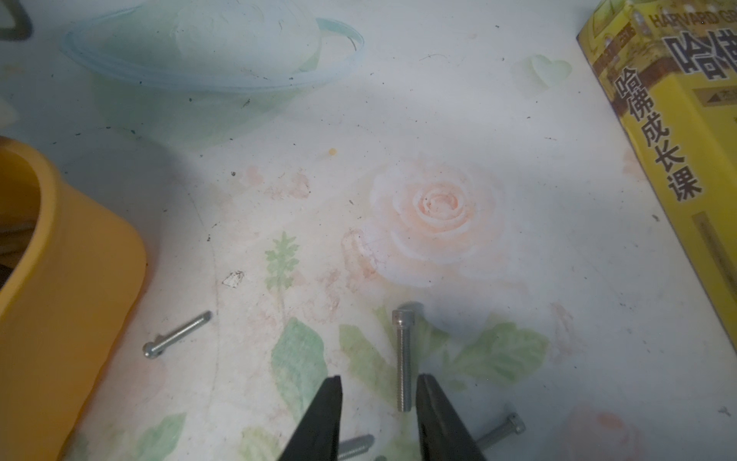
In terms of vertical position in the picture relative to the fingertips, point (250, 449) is further down.
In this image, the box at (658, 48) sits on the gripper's right.
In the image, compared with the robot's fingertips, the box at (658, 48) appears higher.
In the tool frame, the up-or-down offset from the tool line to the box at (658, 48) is 11.8 centimetres up.
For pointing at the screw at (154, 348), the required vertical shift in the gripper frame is down.
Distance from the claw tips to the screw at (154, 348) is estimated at 13.5 centimetres.
